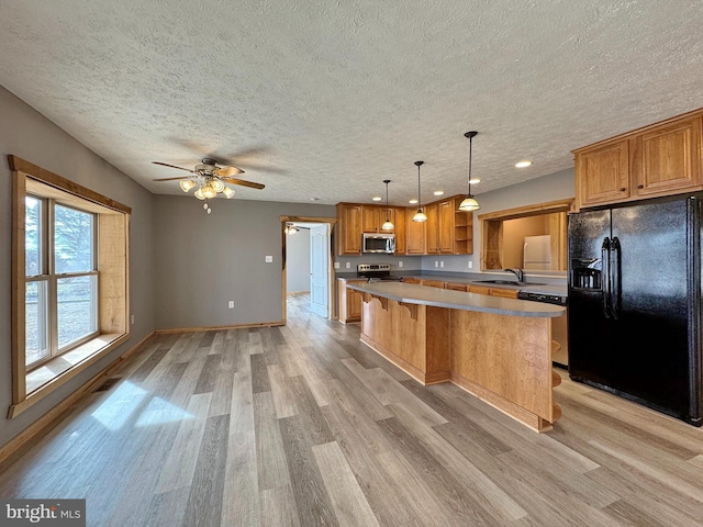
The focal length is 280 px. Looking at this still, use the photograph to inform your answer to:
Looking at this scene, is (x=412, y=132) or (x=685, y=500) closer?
(x=685, y=500)

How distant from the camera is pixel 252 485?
1565 millimetres

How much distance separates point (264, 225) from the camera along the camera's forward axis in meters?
5.38

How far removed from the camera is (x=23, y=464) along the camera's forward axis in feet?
5.69

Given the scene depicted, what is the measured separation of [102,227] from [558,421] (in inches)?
201

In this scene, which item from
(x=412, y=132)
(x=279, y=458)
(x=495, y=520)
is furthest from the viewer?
(x=412, y=132)

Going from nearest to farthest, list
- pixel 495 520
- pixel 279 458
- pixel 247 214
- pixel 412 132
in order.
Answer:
pixel 495 520
pixel 279 458
pixel 412 132
pixel 247 214

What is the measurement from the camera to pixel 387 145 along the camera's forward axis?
2.78m

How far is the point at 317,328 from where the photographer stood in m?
5.15

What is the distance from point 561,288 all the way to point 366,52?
348 centimetres

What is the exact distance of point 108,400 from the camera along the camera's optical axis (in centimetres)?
255

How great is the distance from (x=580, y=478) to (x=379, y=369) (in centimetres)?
188

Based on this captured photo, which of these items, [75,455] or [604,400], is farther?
[604,400]

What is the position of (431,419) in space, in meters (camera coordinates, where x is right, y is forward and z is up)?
(0.61, 2.20, -1.21)

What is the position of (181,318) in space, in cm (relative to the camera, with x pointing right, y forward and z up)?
(-293, 493, -96)

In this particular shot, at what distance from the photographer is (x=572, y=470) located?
1.66 metres

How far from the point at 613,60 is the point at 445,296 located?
1.86 meters

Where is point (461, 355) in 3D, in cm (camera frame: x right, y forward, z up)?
(108, 279, -90)

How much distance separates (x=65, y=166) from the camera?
7.96 feet

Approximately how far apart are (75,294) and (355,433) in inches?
127

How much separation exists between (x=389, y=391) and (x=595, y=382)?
1973mm

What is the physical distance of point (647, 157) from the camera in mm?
2426

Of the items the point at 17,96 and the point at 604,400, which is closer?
the point at 17,96
